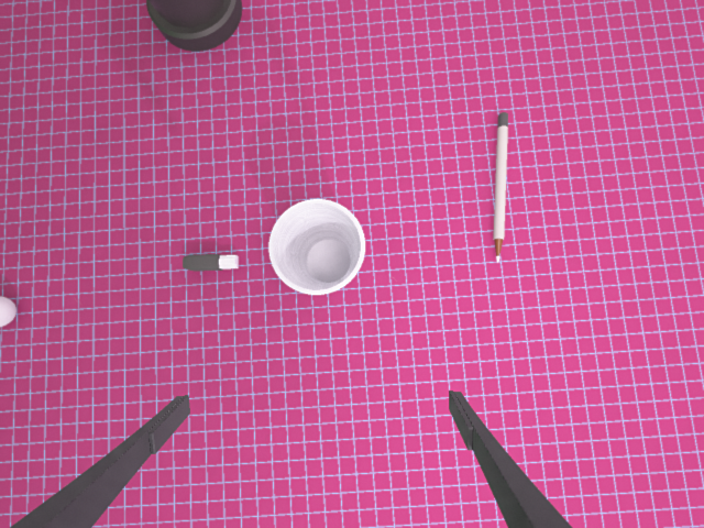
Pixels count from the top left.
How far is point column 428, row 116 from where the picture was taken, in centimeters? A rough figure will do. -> roughly 34 cm
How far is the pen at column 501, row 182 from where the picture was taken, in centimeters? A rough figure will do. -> roughly 32 cm
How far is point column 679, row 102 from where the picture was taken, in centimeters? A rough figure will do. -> roughly 33 cm
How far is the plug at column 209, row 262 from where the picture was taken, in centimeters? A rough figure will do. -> roughly 32 cm
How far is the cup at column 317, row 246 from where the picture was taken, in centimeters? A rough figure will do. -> roughly 33 cm
